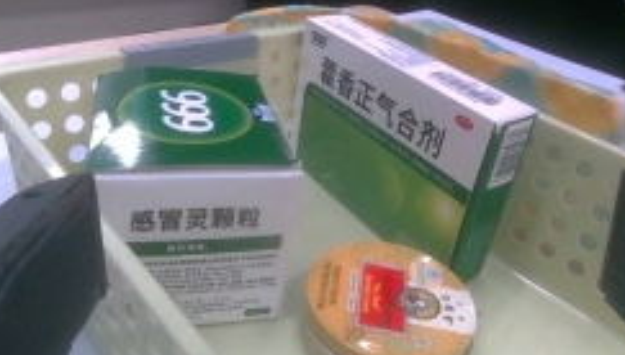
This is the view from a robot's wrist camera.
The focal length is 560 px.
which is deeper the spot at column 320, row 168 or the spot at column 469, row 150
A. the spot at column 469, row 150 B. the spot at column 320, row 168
B

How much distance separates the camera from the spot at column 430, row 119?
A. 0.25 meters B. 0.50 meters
A

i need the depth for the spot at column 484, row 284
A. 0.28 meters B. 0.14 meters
A

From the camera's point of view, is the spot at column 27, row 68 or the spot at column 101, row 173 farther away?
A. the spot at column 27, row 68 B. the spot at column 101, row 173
A

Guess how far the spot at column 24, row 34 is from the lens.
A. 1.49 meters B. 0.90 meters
A

